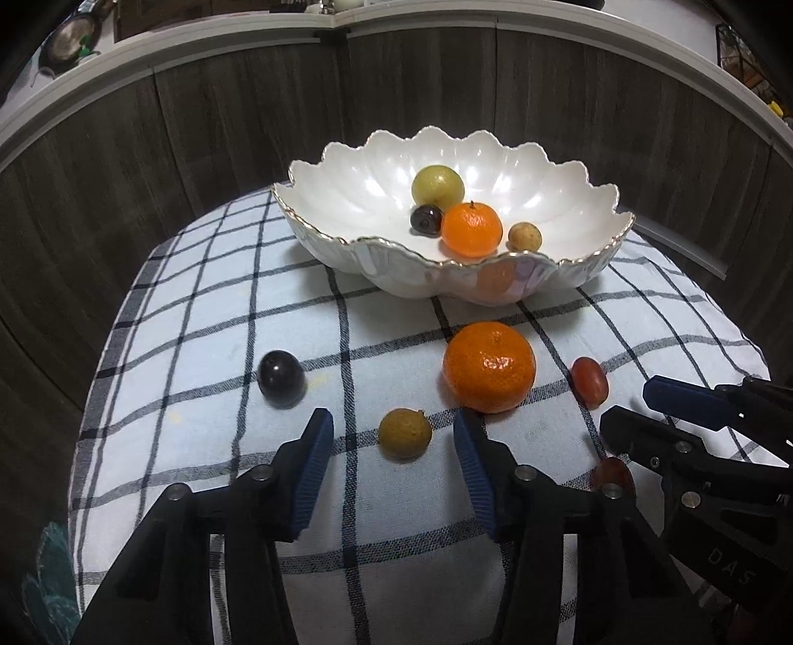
1. If someone at the camera is told to take the rightmost of the two, which do they pick, the dark round fruit at (426, 219) or the dark grape at (281, 380)? Return JSON.
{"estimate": "the dark round fruit"}
2. If the image were flipped horizontally, which would be further left, the brown longan or the dark grape at (281, 380)? Return JSON.
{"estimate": "the brown longan"}
